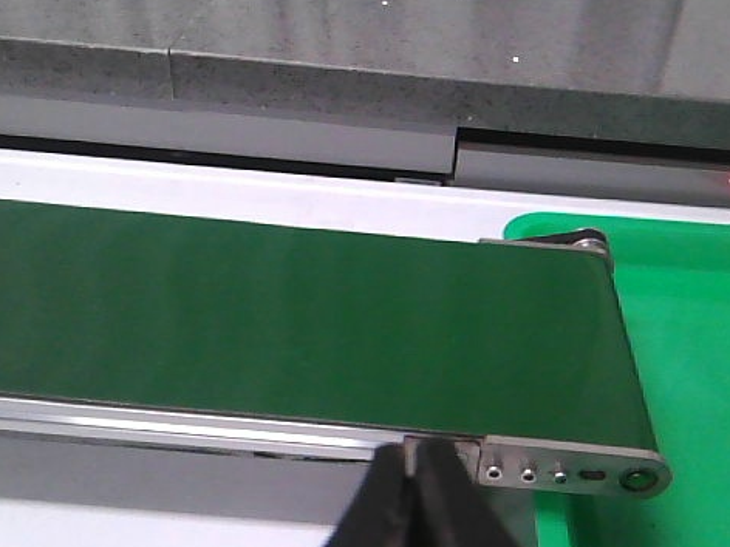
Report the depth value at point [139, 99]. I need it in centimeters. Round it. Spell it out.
Sixty-one centimetres
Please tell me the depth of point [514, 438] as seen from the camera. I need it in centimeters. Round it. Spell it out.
Thirty-two centimetres
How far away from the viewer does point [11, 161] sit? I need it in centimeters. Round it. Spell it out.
Sixty-three centimetres
